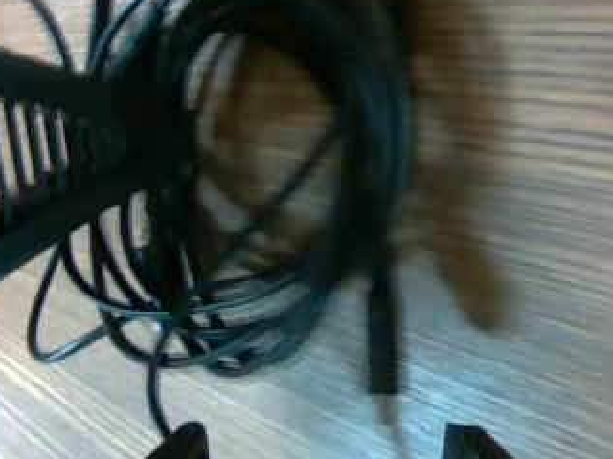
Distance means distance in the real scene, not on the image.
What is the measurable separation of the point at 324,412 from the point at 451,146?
89 millimetres

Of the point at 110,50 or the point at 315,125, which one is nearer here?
the point at 315,125

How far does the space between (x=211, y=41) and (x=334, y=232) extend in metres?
0.072

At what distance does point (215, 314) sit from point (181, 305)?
0.013m

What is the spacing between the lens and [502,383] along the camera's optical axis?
0.467 feet

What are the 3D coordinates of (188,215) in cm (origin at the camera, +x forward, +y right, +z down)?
(20.8, -3.9, -0.5)

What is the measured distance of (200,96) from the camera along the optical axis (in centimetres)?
19.4

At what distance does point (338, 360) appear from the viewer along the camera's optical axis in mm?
176

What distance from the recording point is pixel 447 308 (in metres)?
0.149

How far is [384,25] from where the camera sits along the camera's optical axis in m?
0.141

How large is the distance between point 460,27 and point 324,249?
2.52 inches

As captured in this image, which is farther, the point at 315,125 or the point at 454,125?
the point at 315,125

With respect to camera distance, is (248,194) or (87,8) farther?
(87,8)

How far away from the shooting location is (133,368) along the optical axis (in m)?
0.252

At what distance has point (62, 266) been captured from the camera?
276 mm

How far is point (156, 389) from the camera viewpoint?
241 mm

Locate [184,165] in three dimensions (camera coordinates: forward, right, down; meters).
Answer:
(0.183, -0.035, -0.019)
